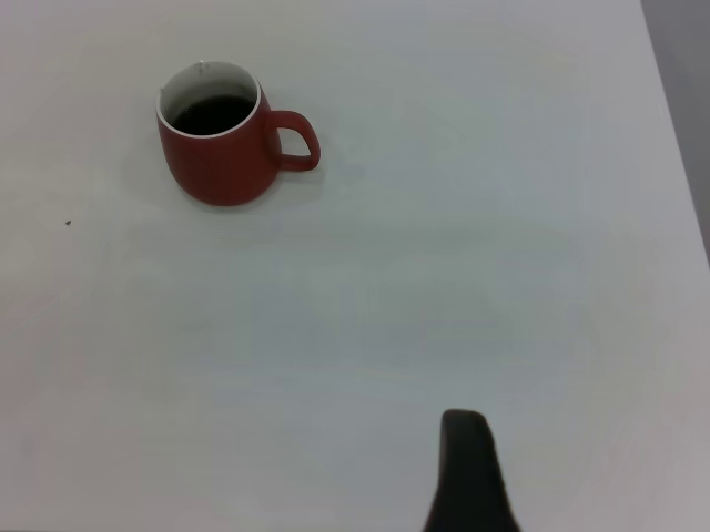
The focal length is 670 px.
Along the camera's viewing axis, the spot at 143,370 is 0.500m out.
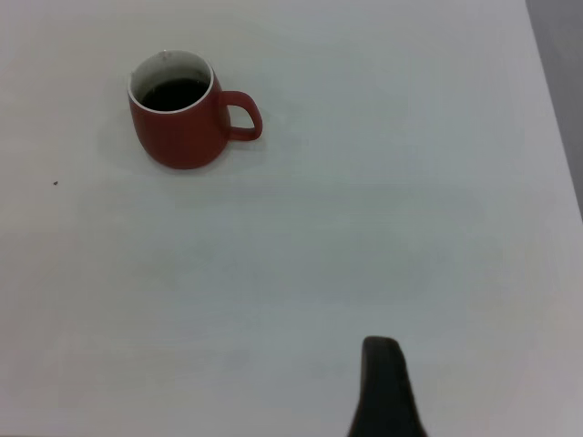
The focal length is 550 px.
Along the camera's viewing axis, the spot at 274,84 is 0.638m out.
